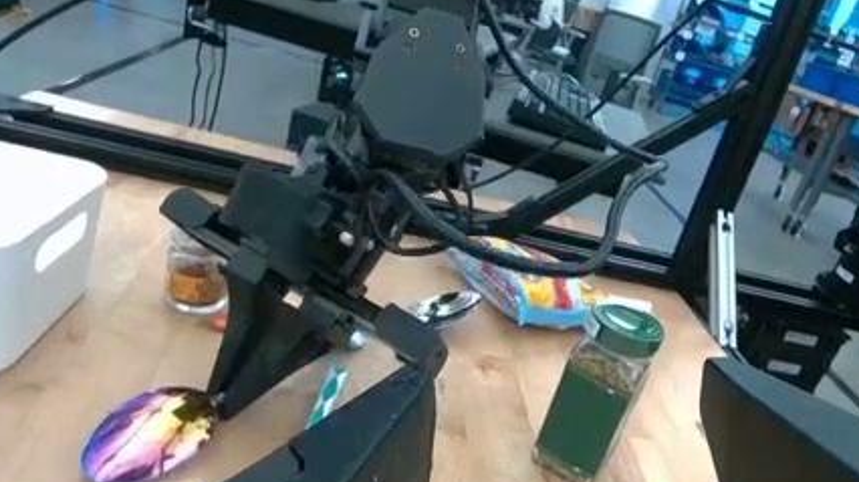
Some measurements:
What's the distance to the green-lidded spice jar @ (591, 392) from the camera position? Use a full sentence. From where the picture was taken, the green-lidded spice jar @ (591, 392) is about 37.5 cm away.
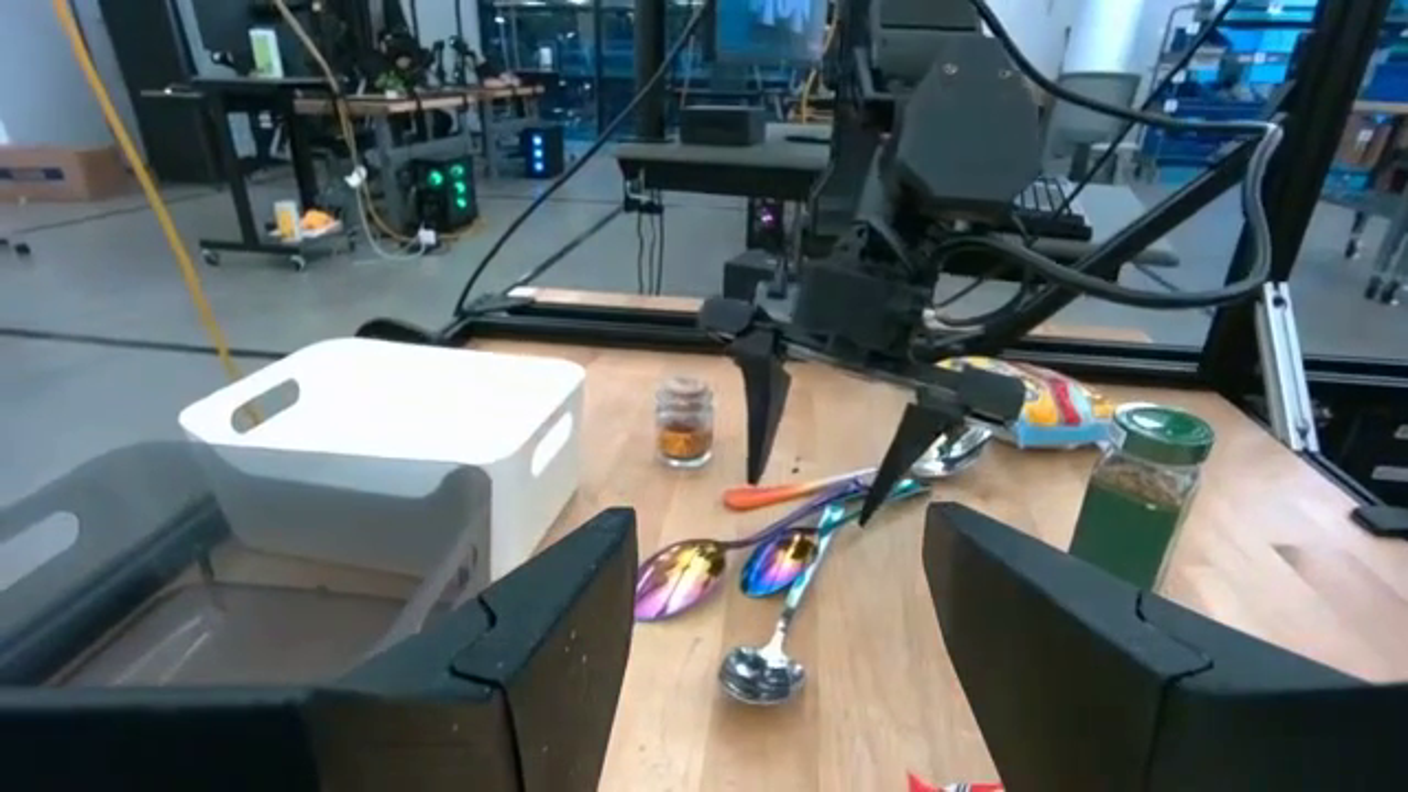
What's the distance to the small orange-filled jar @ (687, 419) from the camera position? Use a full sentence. From where the picture was taken, the small orange-filled jar @ (687, 419) is about 49.2 cm away.
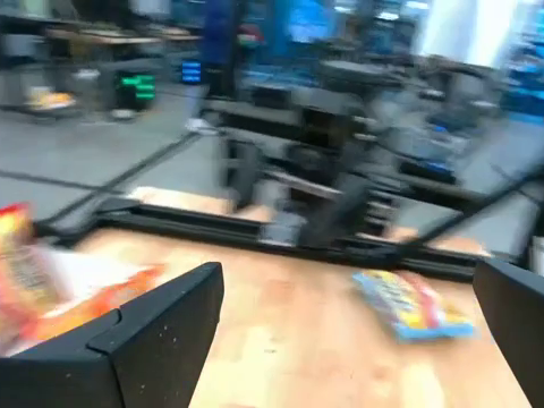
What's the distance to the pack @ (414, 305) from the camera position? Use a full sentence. From where the picture was taken, the pack @ (414, 305) is about 48.2 cm away.
